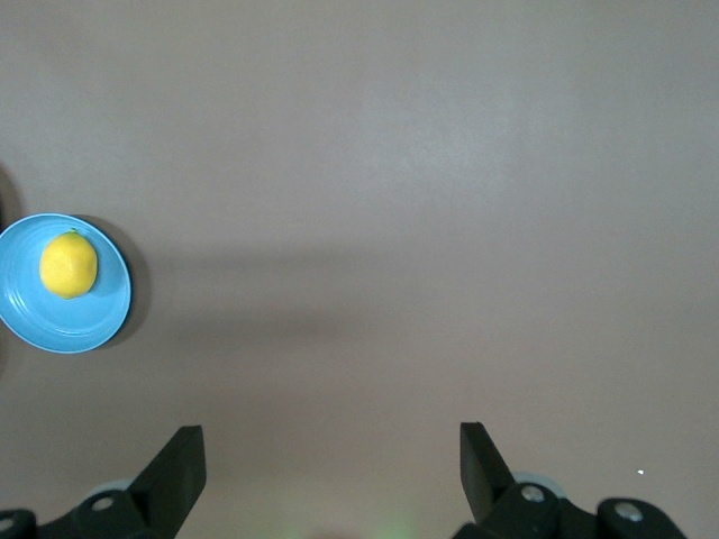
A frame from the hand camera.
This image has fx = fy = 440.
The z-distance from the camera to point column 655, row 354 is 0.620 metres.
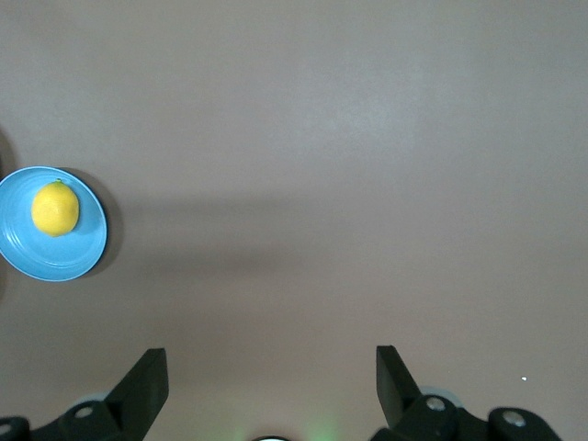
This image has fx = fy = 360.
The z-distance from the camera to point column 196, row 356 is 0.658 metres.
